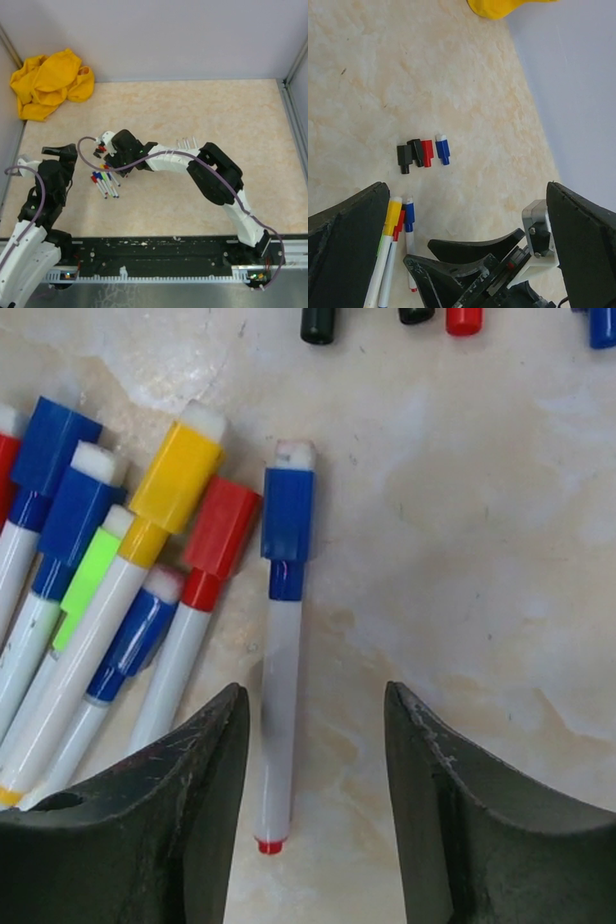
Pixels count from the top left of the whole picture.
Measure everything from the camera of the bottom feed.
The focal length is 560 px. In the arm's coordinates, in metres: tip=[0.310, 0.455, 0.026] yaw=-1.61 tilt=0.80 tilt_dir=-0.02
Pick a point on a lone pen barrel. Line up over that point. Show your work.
Lone pen barrel: at (279, 681)
Where the gripper would land: (317, 692)
Offset right in the image ≈ -0.010 m
Offset up in the image ≈ 0.004 m
Image right, in the arm's axes = (cos(yaw), sin(yaw)) = (cos(-1.61), sin(-1.61)) = (-0.039, -0.999)
Image up, in the arm's axes = (-sin(yaw), cos(yaw)) = (0.999, -0.039)
Move = offset right · image right + offset up · image up = -0.010 · (-0.039, -0.999) + 0.004 · (0.999, -0.039) = (0.004, 0.010) m
New position = tip + move = (0.310, 0.455) + (0.004, 0.010) = (0.314, 0.465) m
Distance to move = √(0.004² + 0.010²) = 0.011 m
Already lined up (within 0.02 m)? 0.011 < 0.02, so yes
